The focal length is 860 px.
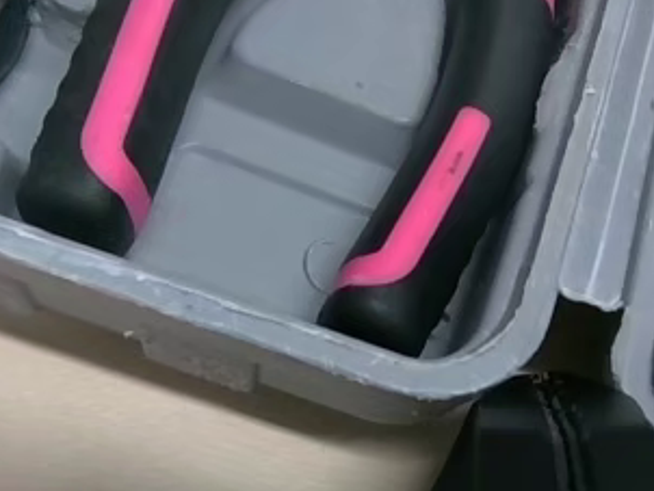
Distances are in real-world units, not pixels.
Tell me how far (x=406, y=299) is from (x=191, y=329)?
0.022m

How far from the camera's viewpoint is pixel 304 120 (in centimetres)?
10.9

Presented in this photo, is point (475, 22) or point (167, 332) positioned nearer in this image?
point (167, 332)

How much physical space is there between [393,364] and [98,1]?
0.058 meters

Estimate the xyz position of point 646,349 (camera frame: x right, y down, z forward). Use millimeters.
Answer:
(33, 11, 84)

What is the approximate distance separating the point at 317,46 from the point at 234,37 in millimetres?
10

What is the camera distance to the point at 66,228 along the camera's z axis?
9.5 cm

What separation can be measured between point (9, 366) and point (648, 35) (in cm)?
8.6

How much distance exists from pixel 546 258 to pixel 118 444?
0.049m

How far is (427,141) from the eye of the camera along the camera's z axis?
0.101 meters

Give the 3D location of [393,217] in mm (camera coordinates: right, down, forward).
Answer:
(8, -3, 95)

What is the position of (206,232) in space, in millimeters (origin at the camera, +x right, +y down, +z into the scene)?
(-13, -1, 101)

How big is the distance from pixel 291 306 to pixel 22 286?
27 mm

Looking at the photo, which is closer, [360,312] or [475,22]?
[360,312]

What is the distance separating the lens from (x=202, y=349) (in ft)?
0.285

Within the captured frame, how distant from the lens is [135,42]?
0.333 feet

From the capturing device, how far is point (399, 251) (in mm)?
92

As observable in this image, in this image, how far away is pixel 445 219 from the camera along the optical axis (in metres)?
0.094

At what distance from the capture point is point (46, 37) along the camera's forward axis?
0.111 m

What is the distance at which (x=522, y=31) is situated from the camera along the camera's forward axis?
108 millimetres
